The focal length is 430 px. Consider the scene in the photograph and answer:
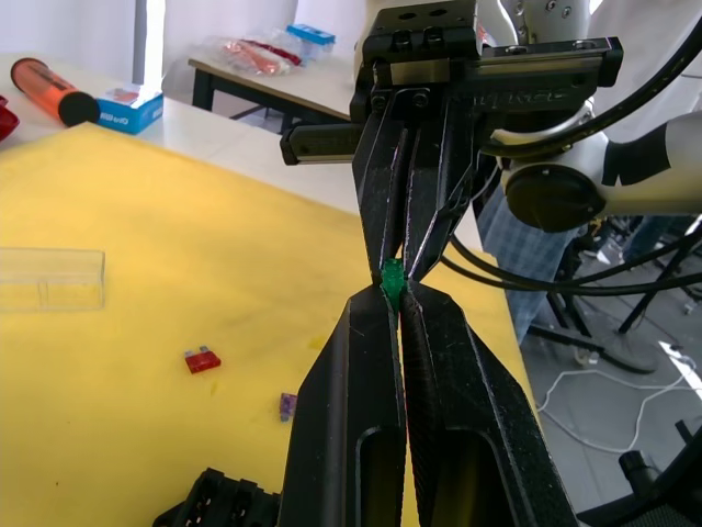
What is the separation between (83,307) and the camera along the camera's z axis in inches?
10.80

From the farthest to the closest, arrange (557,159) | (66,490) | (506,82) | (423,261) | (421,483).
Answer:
(557,159)
(66,490)
(506,82)
(423,261)
(421,483)

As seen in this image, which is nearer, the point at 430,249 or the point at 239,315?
the point at 430,249

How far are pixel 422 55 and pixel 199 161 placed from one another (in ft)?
1.441

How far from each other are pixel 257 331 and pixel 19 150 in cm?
32.9

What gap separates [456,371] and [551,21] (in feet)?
0.732

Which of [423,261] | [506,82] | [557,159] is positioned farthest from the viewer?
[557,159]

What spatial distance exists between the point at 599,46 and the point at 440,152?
2.60 inches

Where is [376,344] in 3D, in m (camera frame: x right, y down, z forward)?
(0.004, 0.014, 0.071)

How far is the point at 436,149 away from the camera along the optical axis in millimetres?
119

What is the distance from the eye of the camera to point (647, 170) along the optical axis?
0.881 ft

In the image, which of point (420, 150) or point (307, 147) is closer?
point (420, 150)

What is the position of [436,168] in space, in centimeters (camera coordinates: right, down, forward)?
(2.2, -2.4, 11.3)

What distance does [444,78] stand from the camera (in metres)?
0.137

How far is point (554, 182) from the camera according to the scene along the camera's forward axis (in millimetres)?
277

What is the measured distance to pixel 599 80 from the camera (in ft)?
0.452

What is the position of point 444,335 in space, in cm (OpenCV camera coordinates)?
(1.5, 1.2, 7.2)

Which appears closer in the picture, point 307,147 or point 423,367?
point 423,367

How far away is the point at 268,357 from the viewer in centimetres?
28.5

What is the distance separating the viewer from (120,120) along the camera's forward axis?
0.541 meters

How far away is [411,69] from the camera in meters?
0.139

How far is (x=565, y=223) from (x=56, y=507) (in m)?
0.322

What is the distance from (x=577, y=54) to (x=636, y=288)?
0.559ft
